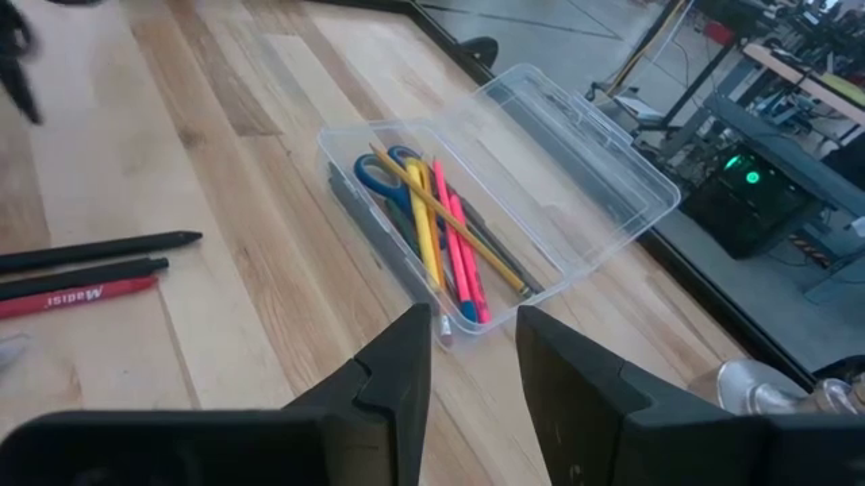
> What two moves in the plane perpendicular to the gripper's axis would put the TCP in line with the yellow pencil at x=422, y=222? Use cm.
2.0 cm left / 5.0 cm down
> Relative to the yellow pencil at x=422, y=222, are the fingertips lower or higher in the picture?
lower
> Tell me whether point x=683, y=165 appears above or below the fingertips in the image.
above
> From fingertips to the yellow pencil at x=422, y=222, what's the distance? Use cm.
around 24.5 cm
